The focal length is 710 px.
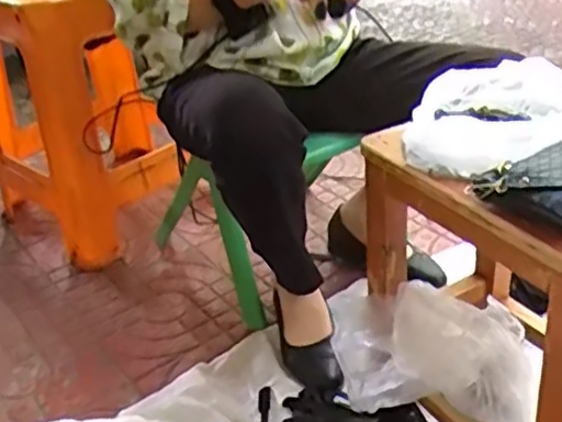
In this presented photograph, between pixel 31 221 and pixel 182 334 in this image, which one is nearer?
pixel 182 334

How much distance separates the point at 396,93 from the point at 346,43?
120mm

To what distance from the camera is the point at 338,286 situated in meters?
1.181

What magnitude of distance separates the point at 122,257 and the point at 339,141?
0.513 meters

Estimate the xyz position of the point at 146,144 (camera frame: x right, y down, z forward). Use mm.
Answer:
(-300, -148, 1590)

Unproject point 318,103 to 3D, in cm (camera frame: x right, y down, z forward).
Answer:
(5.8, -16.3, 107.8)

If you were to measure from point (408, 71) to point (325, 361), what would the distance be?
1.516 feet

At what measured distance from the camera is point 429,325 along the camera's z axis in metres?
0.738

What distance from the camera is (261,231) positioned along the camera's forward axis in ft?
2.978

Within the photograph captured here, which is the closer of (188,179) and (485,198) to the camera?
(485,198)

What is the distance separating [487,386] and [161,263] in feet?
2.225

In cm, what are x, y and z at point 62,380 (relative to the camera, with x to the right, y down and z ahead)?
(-32.5, 25.2, 106.3)

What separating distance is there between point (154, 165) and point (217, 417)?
0.526 metres

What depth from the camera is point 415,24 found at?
2.197 metres

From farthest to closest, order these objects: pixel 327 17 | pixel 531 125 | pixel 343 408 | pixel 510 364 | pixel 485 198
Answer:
1. pixel 327 17
2. pixel 343 408
3. pixel 510 364
4. pixel 531 125
5. pixel 485 198

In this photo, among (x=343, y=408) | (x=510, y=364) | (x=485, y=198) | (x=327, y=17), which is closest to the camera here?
(x=485, y=198)

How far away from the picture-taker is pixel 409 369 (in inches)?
28.22

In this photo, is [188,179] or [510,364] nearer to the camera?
[510,364]

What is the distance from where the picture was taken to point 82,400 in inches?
40.49

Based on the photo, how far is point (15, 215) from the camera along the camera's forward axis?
1.417m

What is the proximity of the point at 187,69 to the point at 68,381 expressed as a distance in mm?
492

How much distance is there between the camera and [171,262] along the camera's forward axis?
1273mm

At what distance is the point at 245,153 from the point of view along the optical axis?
2.669 feet
